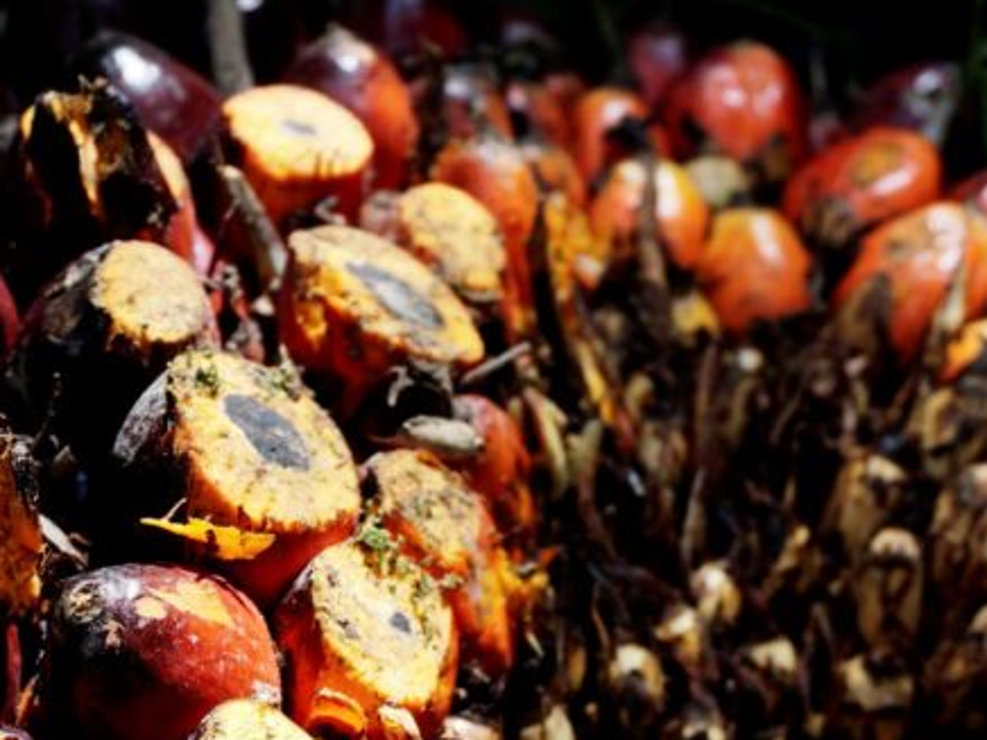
The surface at [370, 560] has a depth from the camera of 31.6 centimeters.
The range from the camera to the cut fruit with yellow flesh near [245, 446] is 30.8 centimeters.
The range from the camera to the surface at [834, 209] is 44.4 centimeters.
Between the surface at [757, 152] and the surface at [345, 555], the one that lies farther from the camera is the surface at [757, 152].
The actual distance between the surface at [834, 209] and the cut fruit with yellow flesh near [245, 446] is close to 18.3 centimeters.
Measured point to point, the surface at [370, 560] and the surface at [757, 152] are 19.2 centimeters apart.
